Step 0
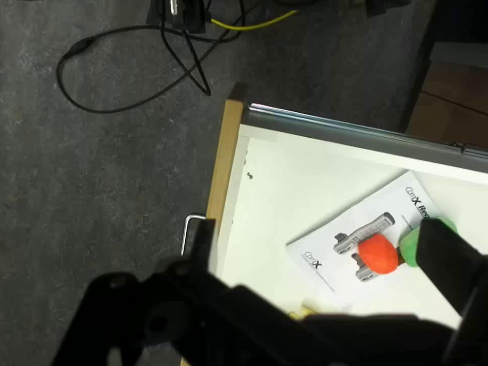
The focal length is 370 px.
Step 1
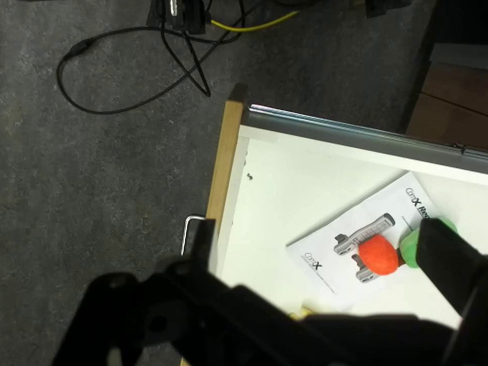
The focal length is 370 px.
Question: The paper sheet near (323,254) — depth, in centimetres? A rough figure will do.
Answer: roughly 56 cm

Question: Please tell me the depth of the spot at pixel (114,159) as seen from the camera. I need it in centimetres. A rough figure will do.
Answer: roughly 132 cm

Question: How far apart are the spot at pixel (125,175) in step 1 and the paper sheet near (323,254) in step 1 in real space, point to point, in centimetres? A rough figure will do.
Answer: roughly 96 cm

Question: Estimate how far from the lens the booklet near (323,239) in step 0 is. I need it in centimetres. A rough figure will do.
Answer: roughly 55 cm

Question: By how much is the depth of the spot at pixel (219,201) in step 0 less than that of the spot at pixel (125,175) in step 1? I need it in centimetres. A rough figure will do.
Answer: 93 cm

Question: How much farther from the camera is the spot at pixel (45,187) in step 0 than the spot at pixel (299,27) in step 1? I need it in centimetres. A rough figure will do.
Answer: 28 cm

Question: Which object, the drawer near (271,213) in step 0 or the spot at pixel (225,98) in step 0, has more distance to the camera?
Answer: the spot at pixel (225,98) in step 0

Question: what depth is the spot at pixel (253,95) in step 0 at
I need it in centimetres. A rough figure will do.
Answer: roughly 120 cm

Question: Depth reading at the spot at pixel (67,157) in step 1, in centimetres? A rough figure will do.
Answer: roughly 133 cm

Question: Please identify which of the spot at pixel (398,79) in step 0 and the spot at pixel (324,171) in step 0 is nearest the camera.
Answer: the spot at pixel (324,171) in step 0

